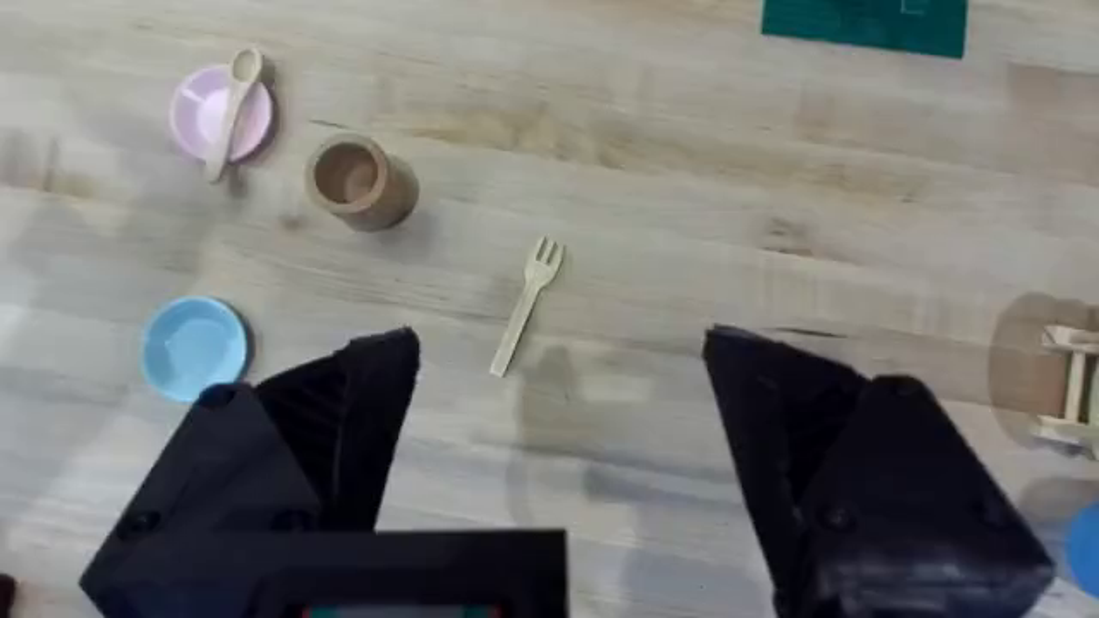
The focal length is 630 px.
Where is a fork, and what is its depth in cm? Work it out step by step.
Location: (528, 304)
Edge pixels: (507, 370), (553, 239)
Apparent size = √((553 − 507)² + (370 − 239)²) = 139 px
Actual size ≈ 10.6 cm
Distance = focal length × actual size ÷ apparent size = 630 × 10.6 ÷ 139 = 48.0 cm
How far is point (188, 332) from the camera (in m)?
0.478
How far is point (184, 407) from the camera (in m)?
0.477
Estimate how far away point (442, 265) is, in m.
0.485
